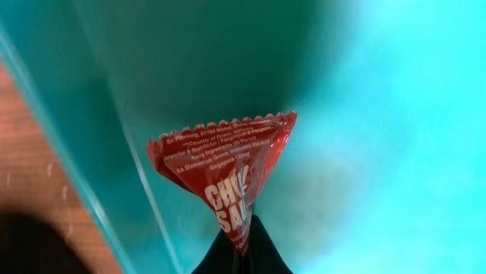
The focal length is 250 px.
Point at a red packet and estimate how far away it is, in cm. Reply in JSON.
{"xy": [216, 158], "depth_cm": 6.4}
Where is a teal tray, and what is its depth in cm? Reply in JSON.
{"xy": [132, 68], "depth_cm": 7.7}
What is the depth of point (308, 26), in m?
0.066
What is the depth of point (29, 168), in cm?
10.7
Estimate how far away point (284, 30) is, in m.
0.068
